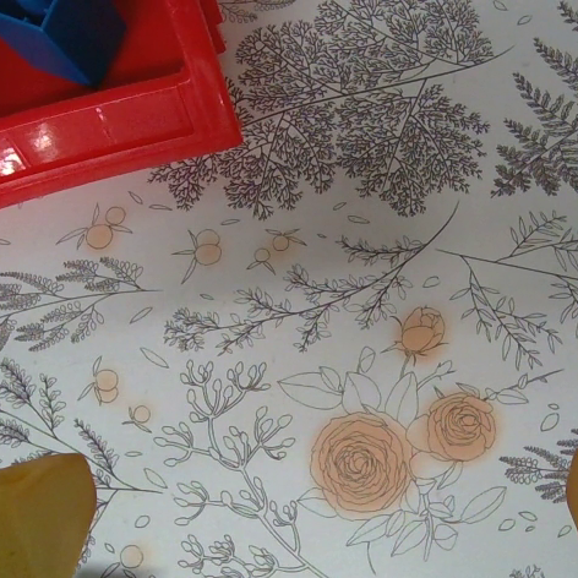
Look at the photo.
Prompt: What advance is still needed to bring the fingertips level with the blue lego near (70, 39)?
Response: roughly 13.2 cm

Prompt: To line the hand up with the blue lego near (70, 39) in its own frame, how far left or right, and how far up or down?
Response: 9.6 cm left and 8.3 cm up

